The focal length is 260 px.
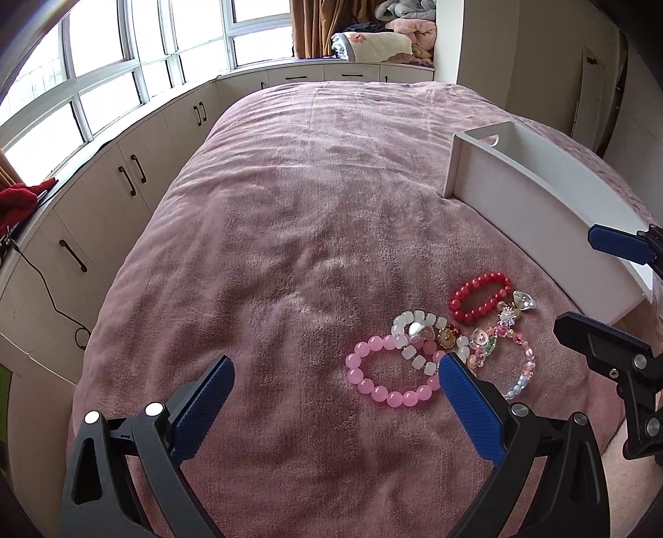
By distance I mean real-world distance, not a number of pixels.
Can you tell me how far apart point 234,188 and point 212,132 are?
38.0cm

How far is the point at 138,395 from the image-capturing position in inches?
6.09

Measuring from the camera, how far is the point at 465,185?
0.921 feet

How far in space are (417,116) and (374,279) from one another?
47.1 cm

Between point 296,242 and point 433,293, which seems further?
point 296,242

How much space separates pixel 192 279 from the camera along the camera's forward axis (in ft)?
0.728

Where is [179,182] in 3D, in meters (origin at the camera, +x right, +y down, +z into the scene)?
(-0.261, -0.173, 0.346)

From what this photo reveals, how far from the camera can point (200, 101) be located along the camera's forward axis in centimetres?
101.3

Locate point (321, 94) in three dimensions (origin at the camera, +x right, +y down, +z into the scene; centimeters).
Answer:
(-3.5, -51.4, 54.1)

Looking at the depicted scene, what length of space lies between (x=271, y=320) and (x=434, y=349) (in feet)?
0.443

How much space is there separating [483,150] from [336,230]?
18.9 cm

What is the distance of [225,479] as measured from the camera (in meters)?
0.130

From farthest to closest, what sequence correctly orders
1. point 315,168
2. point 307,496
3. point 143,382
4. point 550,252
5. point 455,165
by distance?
1. point 315,168
2. point 455,165
3. point 550,252
4. point 143,382
5. point 307,496

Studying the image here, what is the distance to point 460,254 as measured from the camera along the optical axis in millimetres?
242

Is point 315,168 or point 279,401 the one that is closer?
point 279,401

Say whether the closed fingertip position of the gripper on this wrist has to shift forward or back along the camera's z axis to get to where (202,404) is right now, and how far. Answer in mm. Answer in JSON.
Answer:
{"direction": "back", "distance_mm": 53}

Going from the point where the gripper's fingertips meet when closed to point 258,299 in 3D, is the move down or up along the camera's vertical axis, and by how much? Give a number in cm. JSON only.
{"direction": "up", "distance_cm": 2.3}

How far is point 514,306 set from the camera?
209 mm

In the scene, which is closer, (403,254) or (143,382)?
(143,382)

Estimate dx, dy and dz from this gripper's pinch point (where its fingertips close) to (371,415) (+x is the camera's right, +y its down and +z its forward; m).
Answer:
(0.027, 0.058, 0.034)

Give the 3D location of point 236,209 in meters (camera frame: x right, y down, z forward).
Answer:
(-0.115, -0.090, 0.277)

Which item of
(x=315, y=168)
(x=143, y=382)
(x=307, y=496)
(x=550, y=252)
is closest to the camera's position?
(x=307, y=496)

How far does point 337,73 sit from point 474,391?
5.836 feet

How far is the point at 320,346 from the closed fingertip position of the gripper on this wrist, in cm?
6.4

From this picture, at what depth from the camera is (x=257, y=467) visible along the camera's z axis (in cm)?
14.0

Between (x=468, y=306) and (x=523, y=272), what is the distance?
0.095m

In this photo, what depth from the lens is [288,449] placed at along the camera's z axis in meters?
0.150
